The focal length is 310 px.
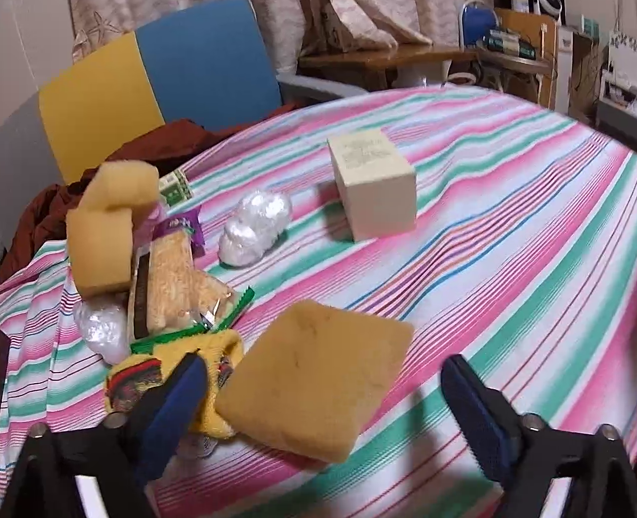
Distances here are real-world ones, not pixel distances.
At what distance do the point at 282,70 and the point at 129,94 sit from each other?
569mm

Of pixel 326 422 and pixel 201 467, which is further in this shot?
pixel 201 467

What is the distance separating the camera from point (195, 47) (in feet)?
2.391

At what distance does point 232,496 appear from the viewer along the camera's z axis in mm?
112

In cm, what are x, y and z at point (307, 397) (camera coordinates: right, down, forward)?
(-0.4, 5.1, 10.7)

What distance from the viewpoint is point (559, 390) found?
0.376 ft

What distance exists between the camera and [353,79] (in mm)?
854

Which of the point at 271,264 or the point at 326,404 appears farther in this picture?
the point at 271,264

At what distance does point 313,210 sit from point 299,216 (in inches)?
0.57

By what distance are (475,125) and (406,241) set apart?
27.3 centimetres

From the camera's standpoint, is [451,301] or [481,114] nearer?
[451,301]

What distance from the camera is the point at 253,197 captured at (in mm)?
237

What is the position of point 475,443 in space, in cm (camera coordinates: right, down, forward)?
(4.9, 5.6, 7.4)

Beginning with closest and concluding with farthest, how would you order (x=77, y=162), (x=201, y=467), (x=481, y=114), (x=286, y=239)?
(x=201, y=467) < (x=286, y=239) < (x=481, y=114) < (x=77, y=162)

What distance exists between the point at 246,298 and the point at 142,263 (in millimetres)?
83

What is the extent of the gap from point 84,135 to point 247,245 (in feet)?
2.895

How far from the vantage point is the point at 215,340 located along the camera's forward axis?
14.8cm

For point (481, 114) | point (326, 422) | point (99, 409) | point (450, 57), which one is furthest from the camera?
point (450, 57)

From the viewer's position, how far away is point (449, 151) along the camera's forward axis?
0.312m

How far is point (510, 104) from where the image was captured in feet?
1.391

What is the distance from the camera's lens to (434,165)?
0.981ft

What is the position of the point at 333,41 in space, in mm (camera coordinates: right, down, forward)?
(56, -863, 1005)

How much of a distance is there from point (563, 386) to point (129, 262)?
11.04 inches
